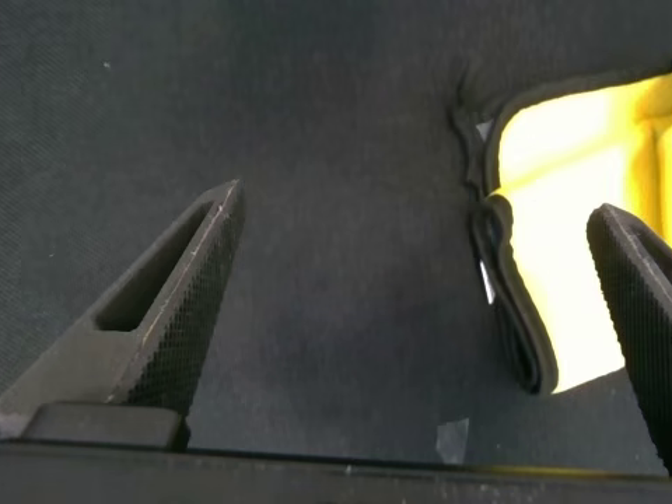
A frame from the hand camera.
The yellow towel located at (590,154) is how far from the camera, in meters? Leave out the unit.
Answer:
0.247
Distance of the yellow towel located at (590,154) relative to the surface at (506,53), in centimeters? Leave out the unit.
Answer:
7.5
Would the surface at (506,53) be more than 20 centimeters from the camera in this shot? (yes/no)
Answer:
Yes.
